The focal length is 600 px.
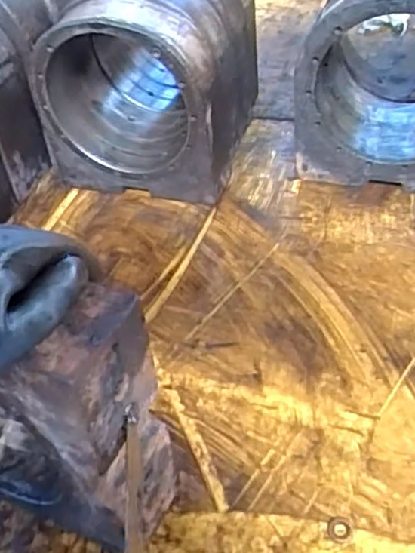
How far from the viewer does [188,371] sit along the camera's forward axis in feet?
2.136

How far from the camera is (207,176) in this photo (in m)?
0.824

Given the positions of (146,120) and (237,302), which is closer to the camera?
(237,302)

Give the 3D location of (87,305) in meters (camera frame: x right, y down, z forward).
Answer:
(-0.078, 0.019, 0.394)

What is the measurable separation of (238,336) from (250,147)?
0.387 metres

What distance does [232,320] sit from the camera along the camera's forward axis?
0.698 metres

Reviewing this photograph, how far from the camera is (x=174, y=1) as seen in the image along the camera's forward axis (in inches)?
29.88

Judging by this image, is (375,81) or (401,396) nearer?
(401,396)

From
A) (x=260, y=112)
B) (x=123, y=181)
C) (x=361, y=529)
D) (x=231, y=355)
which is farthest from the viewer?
(x=260, y=112)

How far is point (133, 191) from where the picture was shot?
88.1cm

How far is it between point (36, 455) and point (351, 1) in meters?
0.605

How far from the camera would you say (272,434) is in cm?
58.8

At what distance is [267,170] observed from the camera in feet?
2.942

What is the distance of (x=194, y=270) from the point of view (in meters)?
0.763

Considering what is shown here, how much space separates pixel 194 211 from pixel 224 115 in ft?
0.466

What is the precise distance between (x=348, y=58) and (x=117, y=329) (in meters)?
0.701

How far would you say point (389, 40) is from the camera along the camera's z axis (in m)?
1.143

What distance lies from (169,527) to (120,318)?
248 millimetres

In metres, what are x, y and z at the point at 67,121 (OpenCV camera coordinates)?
(-0.195, -0.217, 0.832)

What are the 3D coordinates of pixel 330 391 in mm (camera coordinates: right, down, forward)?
(125, 117, 614)

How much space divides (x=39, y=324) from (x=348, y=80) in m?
0.692

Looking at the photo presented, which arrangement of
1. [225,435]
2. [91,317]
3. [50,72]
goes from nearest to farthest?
[91,317]
[225,435]
[50,72]

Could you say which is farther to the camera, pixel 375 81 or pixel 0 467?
pixel 375 81
